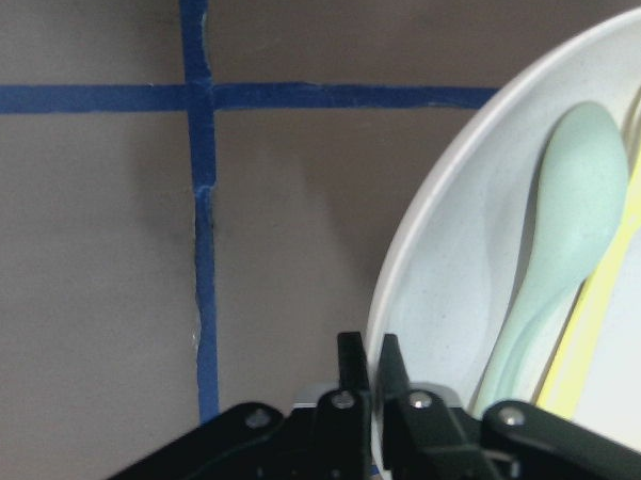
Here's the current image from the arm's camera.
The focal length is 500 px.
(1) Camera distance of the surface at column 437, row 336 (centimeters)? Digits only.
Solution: 17.3
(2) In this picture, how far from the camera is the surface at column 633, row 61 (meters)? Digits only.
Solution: 0.155
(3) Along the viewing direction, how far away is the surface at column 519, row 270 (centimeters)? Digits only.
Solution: 17.8
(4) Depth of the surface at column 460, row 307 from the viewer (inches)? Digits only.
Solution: 6.8
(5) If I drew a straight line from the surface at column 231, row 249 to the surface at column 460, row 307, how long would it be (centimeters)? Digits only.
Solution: 10.6
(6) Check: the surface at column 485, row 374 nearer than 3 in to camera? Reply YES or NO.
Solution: NO
